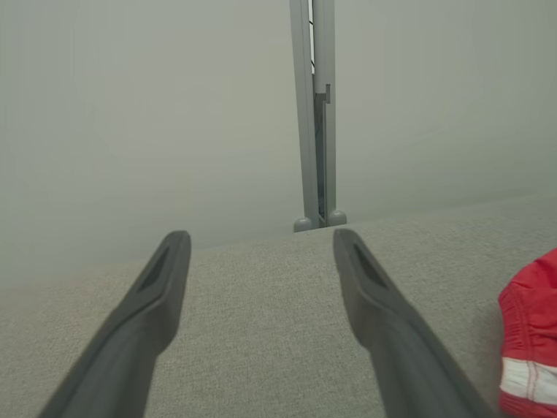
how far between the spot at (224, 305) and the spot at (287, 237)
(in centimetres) 15.3 centimetres
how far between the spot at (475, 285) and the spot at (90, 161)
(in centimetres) 64.0 centimetres
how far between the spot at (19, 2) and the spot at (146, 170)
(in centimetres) 32.4 centimetres
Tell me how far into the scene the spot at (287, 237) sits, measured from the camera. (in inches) 18.2 inches
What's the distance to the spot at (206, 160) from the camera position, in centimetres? 68.3 centimetres
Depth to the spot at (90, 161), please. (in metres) 0.656 metres
